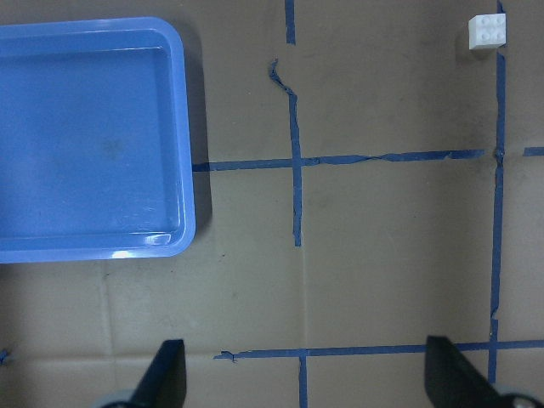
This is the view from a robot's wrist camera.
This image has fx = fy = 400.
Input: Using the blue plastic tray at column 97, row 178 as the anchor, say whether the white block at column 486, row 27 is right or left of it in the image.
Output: right
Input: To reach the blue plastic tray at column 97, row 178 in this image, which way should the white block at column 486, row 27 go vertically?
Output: down
